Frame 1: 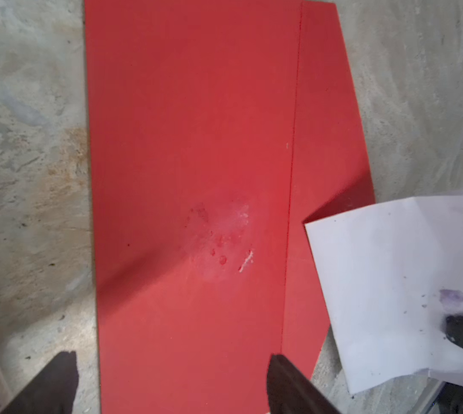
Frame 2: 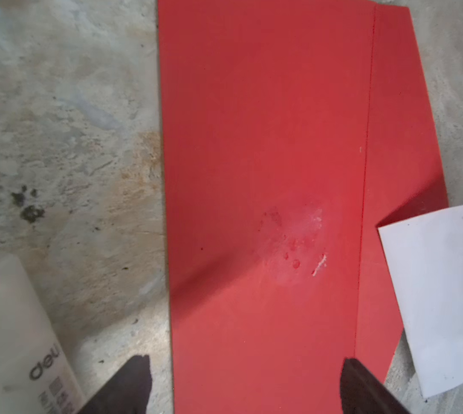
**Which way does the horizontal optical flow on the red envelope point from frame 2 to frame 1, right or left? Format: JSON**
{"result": "left"}

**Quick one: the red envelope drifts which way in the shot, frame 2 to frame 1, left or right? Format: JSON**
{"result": "left"}

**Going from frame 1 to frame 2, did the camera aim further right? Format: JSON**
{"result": "no"}

